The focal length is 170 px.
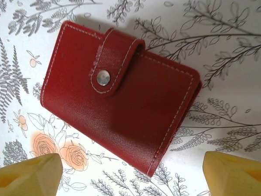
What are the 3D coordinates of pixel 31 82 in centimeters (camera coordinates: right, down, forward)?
(-9.8, -1.6, 16.7)

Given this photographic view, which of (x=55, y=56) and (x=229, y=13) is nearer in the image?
(x=229, y=13)

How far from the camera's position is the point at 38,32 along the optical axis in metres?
0.151

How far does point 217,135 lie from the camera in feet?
0.340

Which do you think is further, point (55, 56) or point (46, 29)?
point (46, 29)

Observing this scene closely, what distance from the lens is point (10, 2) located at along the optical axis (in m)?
0.159

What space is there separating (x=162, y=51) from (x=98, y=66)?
0.138ft

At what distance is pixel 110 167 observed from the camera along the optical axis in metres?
0.143

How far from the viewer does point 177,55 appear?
0.105 meters

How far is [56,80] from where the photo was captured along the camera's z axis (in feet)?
0.412

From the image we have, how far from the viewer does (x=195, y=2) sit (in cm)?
9.6

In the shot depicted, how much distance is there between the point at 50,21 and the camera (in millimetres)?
142

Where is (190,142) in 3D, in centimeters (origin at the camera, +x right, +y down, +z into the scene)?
(4.0, 2.9, 11.1)

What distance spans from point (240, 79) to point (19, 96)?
0.199 metres

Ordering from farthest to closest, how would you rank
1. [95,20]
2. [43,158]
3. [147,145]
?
[95,20] > [147,145] > [43,158]

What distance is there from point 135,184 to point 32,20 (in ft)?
0.550

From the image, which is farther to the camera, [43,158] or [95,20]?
[95,20]

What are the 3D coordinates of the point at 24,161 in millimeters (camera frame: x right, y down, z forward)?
(-50, 30, 80)

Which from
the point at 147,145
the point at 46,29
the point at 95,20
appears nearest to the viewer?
the point at 147,145

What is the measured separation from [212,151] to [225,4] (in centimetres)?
7.9

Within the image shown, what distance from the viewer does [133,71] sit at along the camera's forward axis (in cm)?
10.1

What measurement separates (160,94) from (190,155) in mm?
48
